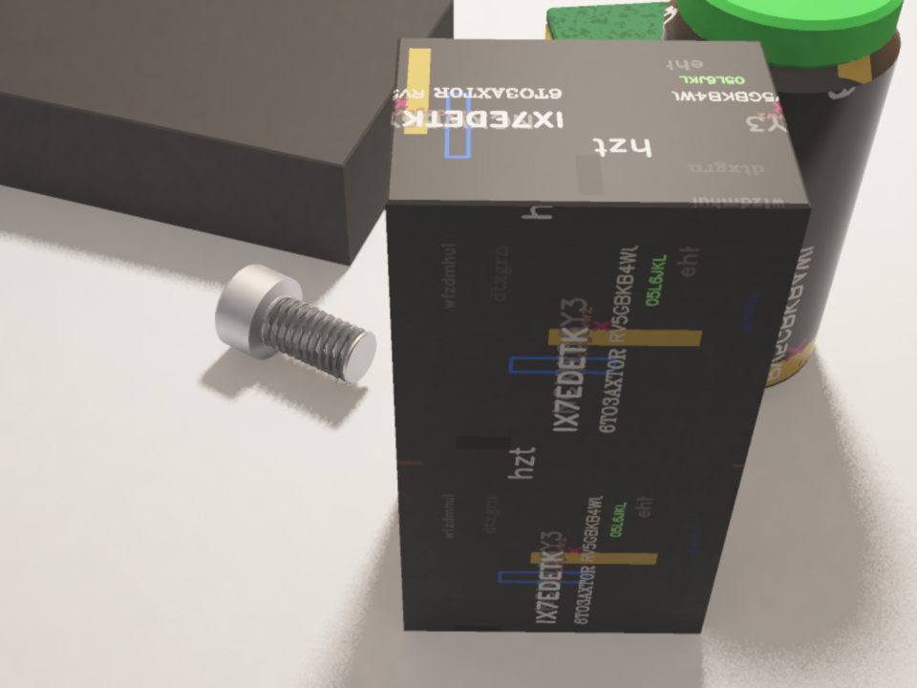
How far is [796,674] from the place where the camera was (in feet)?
1.198

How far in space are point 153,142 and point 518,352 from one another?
241 millimetres

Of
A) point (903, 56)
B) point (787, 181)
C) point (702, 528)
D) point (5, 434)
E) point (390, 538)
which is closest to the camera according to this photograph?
point (787, 181)

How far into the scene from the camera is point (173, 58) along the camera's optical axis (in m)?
0.504

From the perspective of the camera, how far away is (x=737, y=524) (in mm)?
403

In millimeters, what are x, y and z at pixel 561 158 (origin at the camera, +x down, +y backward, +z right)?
(-40, -270, 22)

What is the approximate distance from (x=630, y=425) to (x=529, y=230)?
6.7 cm

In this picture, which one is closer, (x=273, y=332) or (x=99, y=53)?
(x=273, y=332)

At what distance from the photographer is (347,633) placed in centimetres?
37.4

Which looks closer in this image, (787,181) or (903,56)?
(787,181)

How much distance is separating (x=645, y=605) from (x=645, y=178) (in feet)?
0.485

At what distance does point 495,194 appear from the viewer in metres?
0.261

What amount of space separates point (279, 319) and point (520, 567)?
5.37 inches

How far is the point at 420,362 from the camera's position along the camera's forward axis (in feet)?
0.960

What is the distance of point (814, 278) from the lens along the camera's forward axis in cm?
40.6

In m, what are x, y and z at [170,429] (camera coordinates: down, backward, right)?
(0.029, -0.430, -0.098)

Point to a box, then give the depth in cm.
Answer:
(580, 322), 28.3 cm

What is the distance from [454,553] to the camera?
1.134ft
